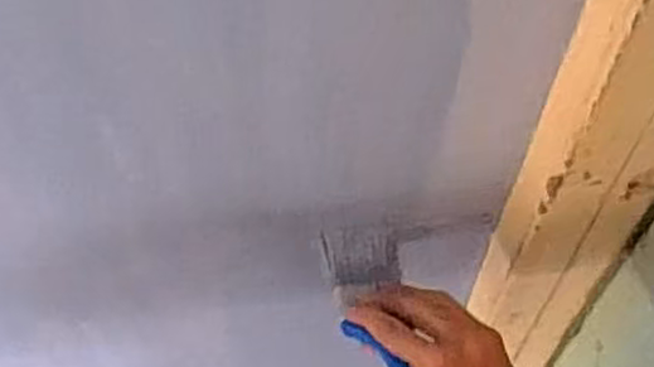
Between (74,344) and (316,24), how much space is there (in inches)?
13.21

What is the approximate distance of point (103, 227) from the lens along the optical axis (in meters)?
0.534

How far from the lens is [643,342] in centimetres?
66.2

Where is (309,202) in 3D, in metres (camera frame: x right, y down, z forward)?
(-0.011, 0.012, 0.574)

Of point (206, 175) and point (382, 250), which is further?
point (382, 250)

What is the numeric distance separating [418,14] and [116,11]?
145 mm

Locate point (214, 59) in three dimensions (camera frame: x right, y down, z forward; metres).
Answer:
(-0.054, -0.059, 0.436)

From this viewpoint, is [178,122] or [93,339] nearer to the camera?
[178,122]

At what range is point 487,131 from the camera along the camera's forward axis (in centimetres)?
54.0

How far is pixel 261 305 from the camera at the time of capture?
0.680 m

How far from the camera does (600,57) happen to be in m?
0.455

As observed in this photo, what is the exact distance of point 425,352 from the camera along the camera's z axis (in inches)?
20.71

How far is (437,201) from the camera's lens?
59.9 cm

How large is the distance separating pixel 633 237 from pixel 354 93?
249 mm

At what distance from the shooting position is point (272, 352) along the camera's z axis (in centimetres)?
76.9

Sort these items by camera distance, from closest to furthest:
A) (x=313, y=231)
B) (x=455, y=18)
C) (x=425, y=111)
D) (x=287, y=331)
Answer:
(x=455, y=18) < (x=425, y=111) < (x=313, y=231) < (x=287, y=331)

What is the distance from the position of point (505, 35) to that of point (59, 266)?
0.300 metres

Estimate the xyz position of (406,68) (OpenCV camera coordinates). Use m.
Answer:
(0.041, -0.060, 0.478)

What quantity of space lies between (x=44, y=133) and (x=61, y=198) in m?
0.064

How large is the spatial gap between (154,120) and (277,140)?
3.04 inches

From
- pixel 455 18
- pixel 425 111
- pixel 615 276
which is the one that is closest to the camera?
pixel 455 18

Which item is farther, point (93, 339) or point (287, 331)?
point (287, 331)

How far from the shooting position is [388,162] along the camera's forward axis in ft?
1.806
